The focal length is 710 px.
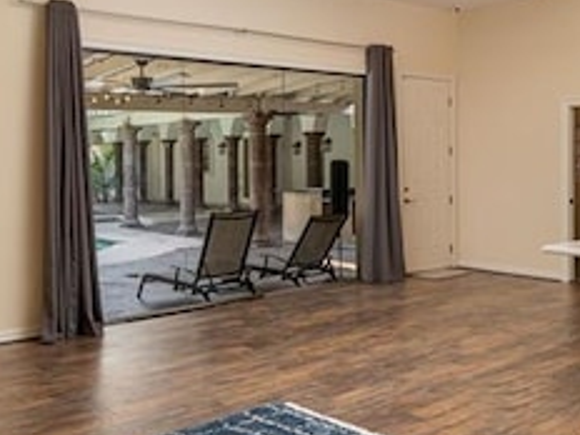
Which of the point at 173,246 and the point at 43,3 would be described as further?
the point at 173,246

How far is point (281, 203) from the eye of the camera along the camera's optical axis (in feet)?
41.3

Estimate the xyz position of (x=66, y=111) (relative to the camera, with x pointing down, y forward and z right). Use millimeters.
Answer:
(-861, 5705, -1754)

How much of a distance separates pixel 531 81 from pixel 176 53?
4.02 metres

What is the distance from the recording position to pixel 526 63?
7.90 metres

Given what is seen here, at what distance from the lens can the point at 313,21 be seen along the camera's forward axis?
7356 mm

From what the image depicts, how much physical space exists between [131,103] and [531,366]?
7.21 metres

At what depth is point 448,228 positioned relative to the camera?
871cm

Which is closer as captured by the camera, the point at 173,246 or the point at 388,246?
the point at 388,246

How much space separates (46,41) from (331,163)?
20.7 feet

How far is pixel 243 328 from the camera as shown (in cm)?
599

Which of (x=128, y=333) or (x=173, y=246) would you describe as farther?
(x=173, y=246)

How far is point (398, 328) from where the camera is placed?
19.2ft

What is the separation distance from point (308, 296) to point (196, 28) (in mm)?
2851

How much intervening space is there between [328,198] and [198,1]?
5381 mm

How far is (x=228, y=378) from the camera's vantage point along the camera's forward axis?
468 cm

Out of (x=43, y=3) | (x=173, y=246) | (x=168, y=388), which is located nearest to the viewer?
(x=168, y=388)

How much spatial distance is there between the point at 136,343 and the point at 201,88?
18.2 ft

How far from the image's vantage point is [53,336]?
5.71 metres

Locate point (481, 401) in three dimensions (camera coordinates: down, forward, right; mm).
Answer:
(1036, 4113, 1103)

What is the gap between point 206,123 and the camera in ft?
42.6

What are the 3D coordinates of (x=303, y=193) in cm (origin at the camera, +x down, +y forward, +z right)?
(-45, 1229, 27)

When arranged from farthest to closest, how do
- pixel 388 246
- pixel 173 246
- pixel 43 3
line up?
pixel 173 246 → pixel 388 246 → pixel 43 3
